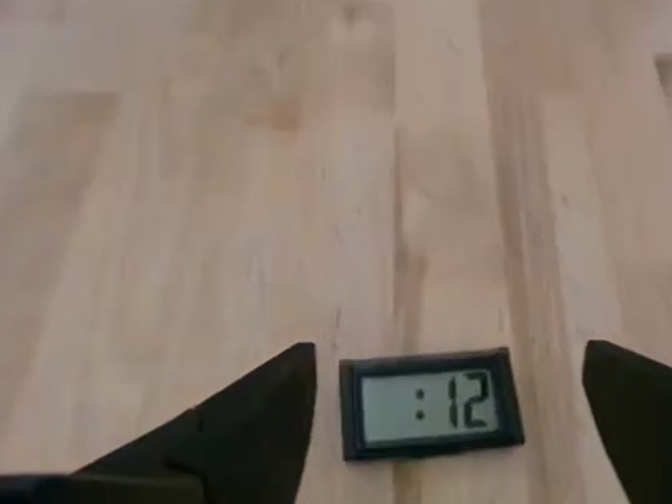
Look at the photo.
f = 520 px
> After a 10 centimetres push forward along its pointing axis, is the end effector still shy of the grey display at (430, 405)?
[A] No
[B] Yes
A
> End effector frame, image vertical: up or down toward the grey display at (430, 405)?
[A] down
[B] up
A
